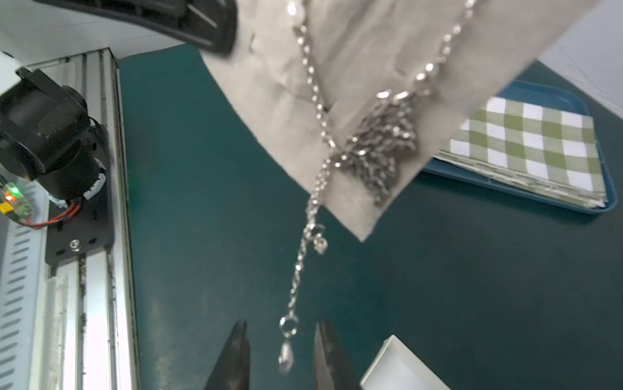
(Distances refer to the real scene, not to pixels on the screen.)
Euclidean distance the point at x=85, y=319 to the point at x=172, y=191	16 cm
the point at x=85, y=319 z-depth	31 cm
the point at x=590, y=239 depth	41 cm
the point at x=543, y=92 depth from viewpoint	54 cm
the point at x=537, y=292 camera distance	38 cm
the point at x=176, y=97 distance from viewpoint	50 cm
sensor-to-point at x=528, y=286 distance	38 cm
